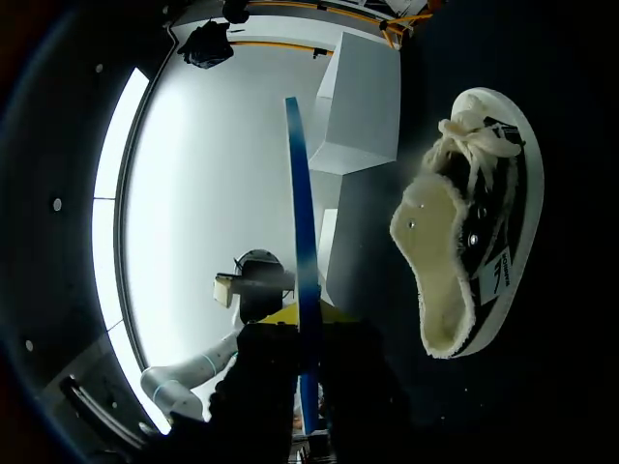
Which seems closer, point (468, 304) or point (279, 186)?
point (468, 304)

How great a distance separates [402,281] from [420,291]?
4.84 inches

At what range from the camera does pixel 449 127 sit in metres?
0.100

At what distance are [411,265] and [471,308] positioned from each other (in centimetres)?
7.0

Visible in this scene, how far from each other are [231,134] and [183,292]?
1.349 m

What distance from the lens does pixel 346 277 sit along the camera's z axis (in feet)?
1.751

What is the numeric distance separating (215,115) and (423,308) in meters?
1.777

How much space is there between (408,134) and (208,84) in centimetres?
183.1

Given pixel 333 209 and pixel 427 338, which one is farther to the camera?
pixel 333 209

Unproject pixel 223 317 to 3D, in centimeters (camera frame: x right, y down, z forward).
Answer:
(-73.5, 73.1, 148.9)

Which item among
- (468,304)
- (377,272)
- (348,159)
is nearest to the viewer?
(468,304)

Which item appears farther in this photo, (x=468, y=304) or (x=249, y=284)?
(x=249, y=284)

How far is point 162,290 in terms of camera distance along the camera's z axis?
1392 mm

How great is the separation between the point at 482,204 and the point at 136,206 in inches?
81.13

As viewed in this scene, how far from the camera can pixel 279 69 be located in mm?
1334

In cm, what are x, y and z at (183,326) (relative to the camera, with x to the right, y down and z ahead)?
(-116.1, 86.8, 142.9)

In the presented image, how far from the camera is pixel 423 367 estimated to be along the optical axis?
0.189m

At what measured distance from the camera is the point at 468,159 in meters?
0.098

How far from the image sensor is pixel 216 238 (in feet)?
4.712

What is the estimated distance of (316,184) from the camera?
58.82 inches

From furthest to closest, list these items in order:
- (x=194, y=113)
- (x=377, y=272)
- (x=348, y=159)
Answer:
1. (x=194, y=113)
2. (x=348, y=159)
3. (x=377, y=272)

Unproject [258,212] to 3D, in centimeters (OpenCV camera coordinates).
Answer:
(-38.8, -13.5, 146.2)

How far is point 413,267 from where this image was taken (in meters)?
0.161
